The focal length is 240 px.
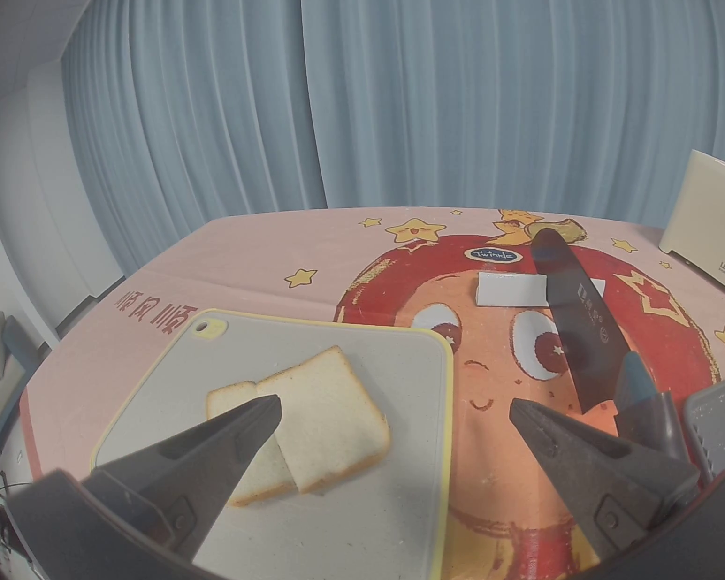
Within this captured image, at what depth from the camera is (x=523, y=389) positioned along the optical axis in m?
0.12

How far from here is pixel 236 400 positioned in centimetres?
14.3

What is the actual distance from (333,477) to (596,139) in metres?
1.01

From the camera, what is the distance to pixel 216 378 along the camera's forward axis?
6.55 inches

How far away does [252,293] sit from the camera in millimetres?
252

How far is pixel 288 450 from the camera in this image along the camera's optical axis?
0.385 feet

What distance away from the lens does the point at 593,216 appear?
0.62m

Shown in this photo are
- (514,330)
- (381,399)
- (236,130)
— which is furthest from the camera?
(236,130)

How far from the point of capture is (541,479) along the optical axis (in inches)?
3.16

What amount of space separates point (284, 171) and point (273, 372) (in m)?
0.98

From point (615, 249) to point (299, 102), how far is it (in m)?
1.00

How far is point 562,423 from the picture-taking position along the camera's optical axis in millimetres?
57

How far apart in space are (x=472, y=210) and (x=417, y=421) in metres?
0.35

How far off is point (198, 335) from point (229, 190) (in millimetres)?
1176

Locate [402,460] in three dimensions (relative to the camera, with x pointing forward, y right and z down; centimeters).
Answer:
(10.5, 1.7, 8.4)

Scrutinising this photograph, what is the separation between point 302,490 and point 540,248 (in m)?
0.23

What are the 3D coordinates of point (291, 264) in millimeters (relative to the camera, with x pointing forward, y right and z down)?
(289, -86, -29)

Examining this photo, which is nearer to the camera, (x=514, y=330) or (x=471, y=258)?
(x=514, y=330)

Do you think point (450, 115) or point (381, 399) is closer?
point (381, 399)

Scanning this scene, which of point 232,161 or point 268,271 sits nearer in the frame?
point 268,271

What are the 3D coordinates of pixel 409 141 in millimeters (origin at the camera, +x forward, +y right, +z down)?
(744, 151, -511)

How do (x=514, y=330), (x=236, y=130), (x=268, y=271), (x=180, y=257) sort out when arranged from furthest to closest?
(x=236, y=130) → (x=180, y=257) → (x=268, y=271) → (x=514, y=330)

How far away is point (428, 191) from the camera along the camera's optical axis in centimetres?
81.5
